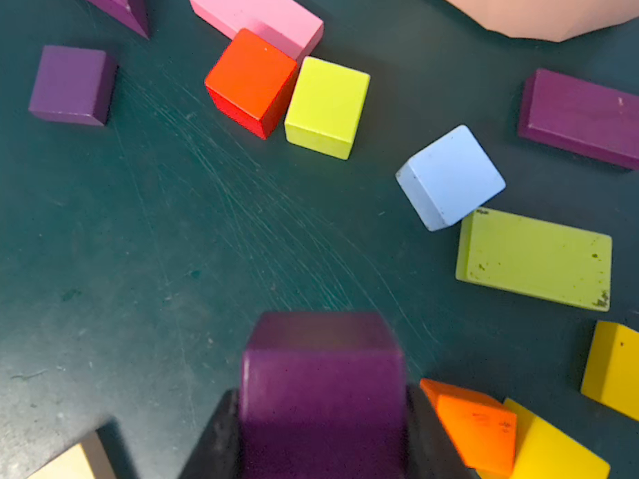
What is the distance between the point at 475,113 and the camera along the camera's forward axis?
22.2cm

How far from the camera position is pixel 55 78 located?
201 millimetres

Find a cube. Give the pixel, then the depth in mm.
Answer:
[71, 85], 201 mm

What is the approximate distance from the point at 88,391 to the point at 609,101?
25.9 cm

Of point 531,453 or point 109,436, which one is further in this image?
point 109,436

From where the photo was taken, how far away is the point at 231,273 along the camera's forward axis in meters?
0.21

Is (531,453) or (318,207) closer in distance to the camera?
(531,453)

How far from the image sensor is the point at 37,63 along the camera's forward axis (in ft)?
0.71

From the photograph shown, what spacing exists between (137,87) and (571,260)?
0.693 ft

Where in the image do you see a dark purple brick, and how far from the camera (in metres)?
(322,403), 0.088 metres

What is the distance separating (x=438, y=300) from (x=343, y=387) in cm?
13.6

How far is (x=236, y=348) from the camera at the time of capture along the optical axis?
0.21 metres

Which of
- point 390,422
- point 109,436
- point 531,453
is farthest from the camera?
point 109,436

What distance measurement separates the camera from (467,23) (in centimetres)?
22.6

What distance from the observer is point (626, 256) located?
0.720 feet

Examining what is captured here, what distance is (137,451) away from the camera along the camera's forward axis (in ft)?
0.67

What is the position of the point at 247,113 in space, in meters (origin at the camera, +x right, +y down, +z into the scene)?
(-0.031, -0.050, 0.189)

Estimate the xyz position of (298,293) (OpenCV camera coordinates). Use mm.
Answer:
(-9, 21, 212)

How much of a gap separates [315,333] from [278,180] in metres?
0.13
